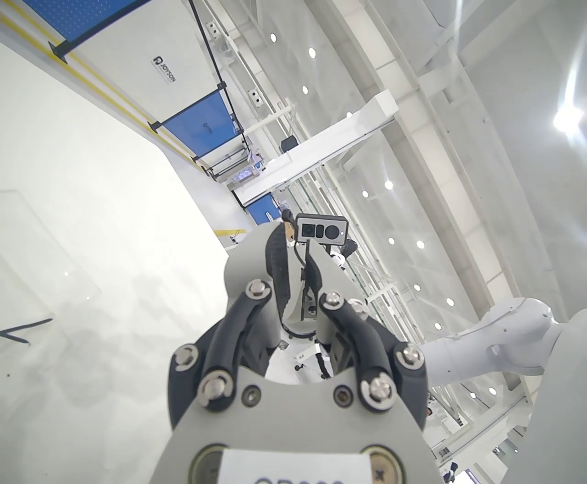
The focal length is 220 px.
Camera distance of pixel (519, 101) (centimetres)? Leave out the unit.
218.1

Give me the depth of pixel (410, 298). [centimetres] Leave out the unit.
603.4

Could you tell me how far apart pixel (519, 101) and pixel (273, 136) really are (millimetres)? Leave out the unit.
4796

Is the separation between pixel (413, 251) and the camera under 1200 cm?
Yes.

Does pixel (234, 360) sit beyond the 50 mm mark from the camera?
Yes.

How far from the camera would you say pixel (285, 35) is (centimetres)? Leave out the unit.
447.3

